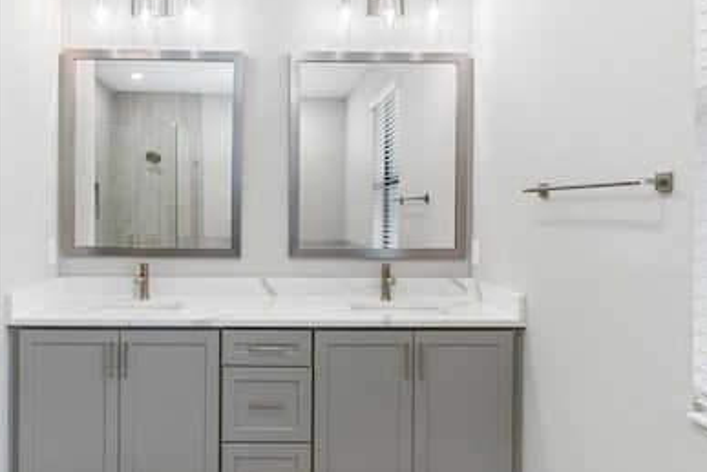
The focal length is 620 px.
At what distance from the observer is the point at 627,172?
1.86m

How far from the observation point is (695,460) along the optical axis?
1624 millimetres

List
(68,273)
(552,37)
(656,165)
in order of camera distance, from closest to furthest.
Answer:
(656,165) → (552,37) → (68,273)

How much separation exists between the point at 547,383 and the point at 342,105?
1501 mm

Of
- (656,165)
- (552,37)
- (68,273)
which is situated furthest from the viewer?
(68,273)

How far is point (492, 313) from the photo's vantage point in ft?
8.96

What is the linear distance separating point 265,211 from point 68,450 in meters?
1.35

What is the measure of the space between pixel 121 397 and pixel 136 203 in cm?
94

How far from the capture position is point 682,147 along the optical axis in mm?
1639

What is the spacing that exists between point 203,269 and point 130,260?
355mm

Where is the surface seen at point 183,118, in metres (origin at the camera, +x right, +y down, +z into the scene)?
(-0.82, -0.57, 2.87)

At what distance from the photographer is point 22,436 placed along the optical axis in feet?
7.54

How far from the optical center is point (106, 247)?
284 cm

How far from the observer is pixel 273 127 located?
9.74ft

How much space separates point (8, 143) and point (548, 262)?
208cm

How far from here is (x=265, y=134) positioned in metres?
2.96

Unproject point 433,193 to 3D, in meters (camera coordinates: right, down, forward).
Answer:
(0.37, -0.21, 3.05)

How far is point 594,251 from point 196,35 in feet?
6.51

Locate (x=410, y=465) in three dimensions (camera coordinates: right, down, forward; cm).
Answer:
(21, 91, 255)

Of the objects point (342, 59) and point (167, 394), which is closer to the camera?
point (167, 394)

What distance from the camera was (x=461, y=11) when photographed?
3.09m

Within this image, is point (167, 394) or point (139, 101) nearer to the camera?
point (167, 394)

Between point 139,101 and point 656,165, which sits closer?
point 656,165
